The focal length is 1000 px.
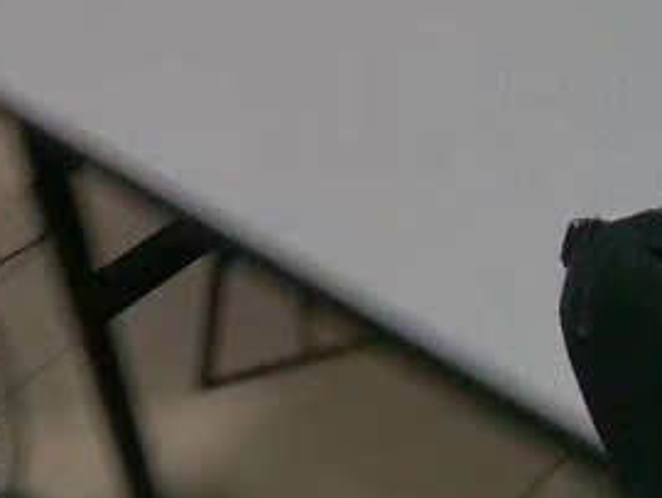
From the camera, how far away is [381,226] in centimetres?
30.5

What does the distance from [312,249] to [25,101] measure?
16.3cm

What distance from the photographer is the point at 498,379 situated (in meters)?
0.254

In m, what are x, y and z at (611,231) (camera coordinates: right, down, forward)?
(0.026, -0.002, 0.098)

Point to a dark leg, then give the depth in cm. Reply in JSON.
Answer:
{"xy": [111, 415], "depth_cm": 66.2}

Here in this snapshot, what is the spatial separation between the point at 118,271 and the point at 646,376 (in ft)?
1.824

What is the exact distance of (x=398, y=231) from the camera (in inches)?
11.88

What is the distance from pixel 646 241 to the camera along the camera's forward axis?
93mm

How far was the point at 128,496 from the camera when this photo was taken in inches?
27.68

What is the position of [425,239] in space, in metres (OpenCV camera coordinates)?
(0.026, -0.003, 0.297)

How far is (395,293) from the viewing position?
28.1 cm

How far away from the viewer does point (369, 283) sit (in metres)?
0.286

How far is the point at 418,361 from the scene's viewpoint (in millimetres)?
269
